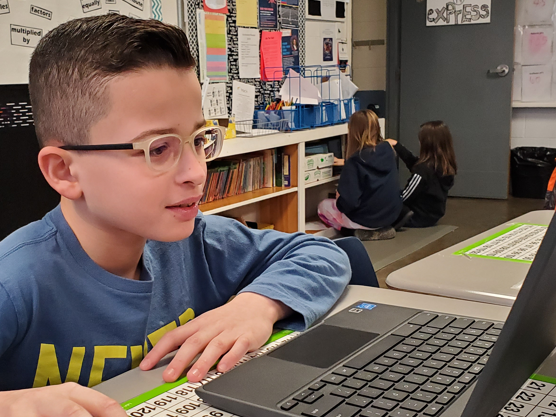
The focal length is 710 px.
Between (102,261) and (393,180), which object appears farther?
(393,180)

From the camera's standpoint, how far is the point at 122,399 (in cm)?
77

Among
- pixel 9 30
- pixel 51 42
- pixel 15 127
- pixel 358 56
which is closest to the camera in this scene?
pixel 51 42

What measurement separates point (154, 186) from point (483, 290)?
592mm

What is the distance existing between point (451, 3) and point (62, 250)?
590cm

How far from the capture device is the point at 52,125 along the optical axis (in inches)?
39.4

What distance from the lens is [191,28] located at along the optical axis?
152 inches

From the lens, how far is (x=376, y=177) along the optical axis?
4725mm

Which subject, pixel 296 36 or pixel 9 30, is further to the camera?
pixel 296 36

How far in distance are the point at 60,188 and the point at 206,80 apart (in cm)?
315

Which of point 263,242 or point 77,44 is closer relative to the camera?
point 77,44

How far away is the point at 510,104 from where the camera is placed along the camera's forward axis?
6257 millimetres

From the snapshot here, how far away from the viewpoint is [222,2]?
410cm

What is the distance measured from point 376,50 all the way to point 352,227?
2416 mm

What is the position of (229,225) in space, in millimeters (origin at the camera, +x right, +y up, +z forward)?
(-89, -31, 1295)

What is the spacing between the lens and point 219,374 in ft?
2.72

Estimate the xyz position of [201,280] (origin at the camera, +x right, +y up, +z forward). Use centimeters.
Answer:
(-13, -13, 123)

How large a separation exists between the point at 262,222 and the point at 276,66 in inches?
39.5

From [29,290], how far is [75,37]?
0.35 m

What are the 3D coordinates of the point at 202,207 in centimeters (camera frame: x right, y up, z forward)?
(-39, 1, 365)

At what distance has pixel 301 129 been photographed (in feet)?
14.8

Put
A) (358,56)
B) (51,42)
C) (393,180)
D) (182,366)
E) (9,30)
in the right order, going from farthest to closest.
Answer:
(358,56) > (393,180) > (9,30) > (51,42) > (182,366)

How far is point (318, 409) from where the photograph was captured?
69cm
